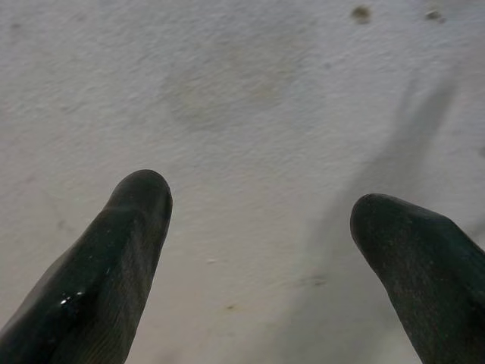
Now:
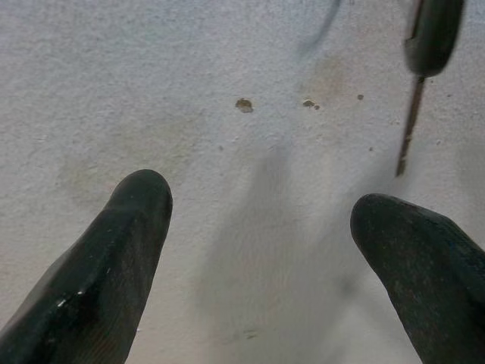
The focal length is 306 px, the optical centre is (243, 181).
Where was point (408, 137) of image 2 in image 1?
out of view
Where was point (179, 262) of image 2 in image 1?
[263, 192]
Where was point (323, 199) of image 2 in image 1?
[425, 135]
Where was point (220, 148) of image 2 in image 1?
[327, 65]
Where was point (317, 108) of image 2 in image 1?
[443, 21]
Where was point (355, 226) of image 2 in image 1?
on the gripper
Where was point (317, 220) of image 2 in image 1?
[413, 160]
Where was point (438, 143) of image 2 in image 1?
out of view
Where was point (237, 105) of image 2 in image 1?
[354, 14]
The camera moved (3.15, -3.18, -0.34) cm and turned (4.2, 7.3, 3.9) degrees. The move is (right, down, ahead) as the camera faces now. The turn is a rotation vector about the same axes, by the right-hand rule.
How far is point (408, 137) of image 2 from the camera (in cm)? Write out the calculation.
Match in image 1: out of view, so can't triangulate
Estimated depth ≈ 18.3 cm
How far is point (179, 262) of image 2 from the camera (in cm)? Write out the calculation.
Match in image 1: (263, 192)
Lens distortion: small
Without the rotation = (263, 192) rotated by (-4.2, -7.3, -3.9) degrees = (225, 215)
Parallax in y = 215 − 262 = -47 px
Pixels from centre = 215 − 181 = 34 px
Depth = (focal length × move down − pixels from centre × move ahead) ÷ parallax = (306 × (-3.18) − 34 × (-0.34)) ÷ (-47) = (-973.08 − (-11.56)) ÷ (-47) = -961.52 ÷ (-47) = 20.5 cm
